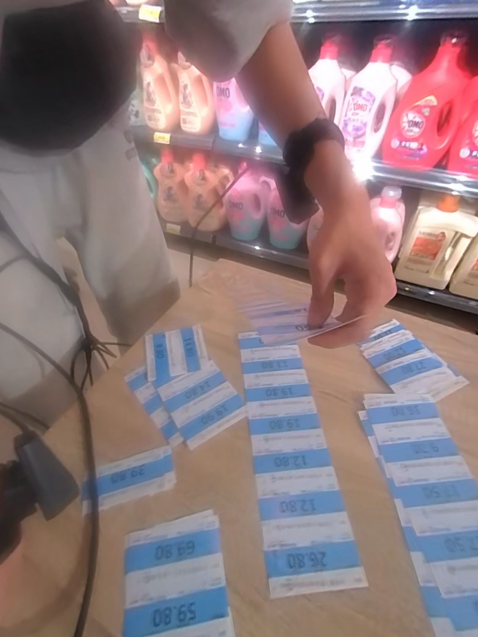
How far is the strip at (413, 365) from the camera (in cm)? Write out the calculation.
Opposite edges: (374, 329), (450, 394)
Actual size ≈ 13.2 cm
Size in pixels = √((450 - 374)² + (394 - 329)²) = 100 px
Focal length ≈ 300 px
Distance = focal length × actual size / size in pixels = 300 × 13.2 / 100 = 39.6 cm
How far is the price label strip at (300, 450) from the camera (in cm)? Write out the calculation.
Opposite edges: (255, 333), (299, 595)
Actual size ≈ 29.7 cm
Size in pixels = √((299 - 255)² + (595 - 333)²) = 266 px
Distance = focal length × actual size / size in pixels = 300 × 29.7 / 266 = 33.5 cm
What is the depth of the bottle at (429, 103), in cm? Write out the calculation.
Opposite edges: (458, 37), (405, 169)
Actual size ≈ 42.9 cm
Size in pixels = √((458 - 405)² + (169 - 37)²) = 142 px
Distance = focal length × actual size / size in pixels = 300 × 42.9 / 142 = 90.6 cm
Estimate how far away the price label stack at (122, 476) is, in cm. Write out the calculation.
Opposite edges: (81, 495), (174, 466)
Actual size ≈ 9.7 cm
Size in pixels = √((174 - 81)² + (495 - 466)²) = 97 px
Distance = focal length × actual size / size in pixels = 300 × 9.7 / 97 = 30.0 cm
